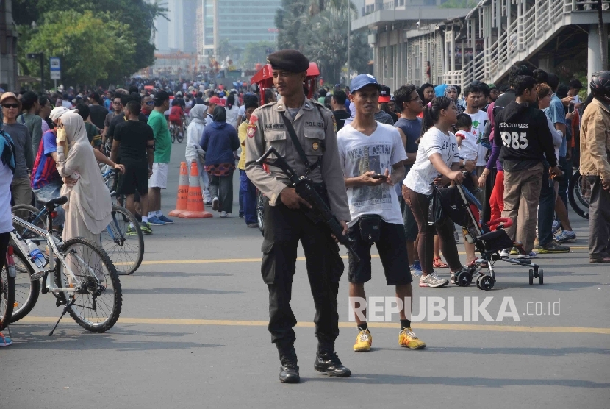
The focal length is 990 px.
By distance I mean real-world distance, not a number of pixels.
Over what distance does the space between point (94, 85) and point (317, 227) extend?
220 ft

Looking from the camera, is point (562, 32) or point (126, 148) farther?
point (562, 32)

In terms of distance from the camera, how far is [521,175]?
1012 cm

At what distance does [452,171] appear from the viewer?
872 cm

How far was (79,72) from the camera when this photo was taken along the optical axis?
56.4 metres

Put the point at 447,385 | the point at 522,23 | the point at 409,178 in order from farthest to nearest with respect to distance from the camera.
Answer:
the point at 522,23 → the point at 409,178 → the point at 447,385

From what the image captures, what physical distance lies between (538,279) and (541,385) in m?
3.82

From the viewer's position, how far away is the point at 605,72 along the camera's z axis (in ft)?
33.4

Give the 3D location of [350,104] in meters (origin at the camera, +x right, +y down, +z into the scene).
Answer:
(1.04, -2.28, 22.62)

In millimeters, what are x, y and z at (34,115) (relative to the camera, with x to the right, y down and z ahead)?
(-3771, -1247, 13781)

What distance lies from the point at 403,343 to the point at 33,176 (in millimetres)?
5401

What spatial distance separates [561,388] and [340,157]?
7.03ft

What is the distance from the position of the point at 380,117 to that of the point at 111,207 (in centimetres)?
289

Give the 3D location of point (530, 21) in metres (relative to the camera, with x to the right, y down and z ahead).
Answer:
(8.54, -6.92, 37.41)

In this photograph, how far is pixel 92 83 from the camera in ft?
198

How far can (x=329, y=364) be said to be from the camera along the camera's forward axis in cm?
611

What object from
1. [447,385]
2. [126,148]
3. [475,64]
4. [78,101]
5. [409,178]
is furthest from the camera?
[475,64]

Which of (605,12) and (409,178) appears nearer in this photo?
(409,178)

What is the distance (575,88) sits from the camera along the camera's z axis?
53.0ft

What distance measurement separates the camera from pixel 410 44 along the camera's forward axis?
6203 cm

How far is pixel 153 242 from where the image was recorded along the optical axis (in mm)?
12992

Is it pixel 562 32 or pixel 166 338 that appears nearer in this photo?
pixel 166 338

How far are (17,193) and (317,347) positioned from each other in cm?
550
